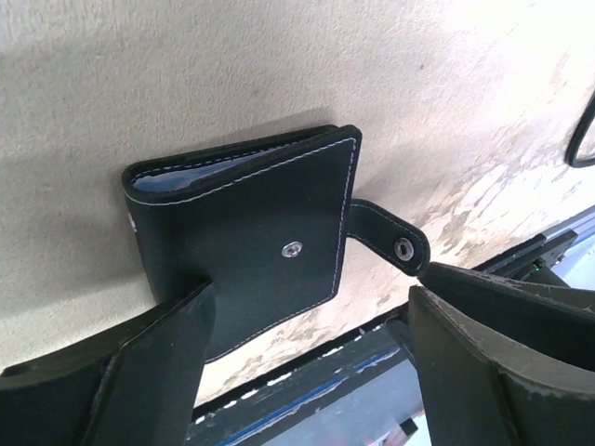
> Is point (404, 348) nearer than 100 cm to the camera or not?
yes
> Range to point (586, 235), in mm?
526 mm
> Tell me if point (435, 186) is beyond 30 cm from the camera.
no
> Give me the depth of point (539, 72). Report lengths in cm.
19.2 cm
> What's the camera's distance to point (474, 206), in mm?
265 mm
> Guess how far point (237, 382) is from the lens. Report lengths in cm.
25.7 cm
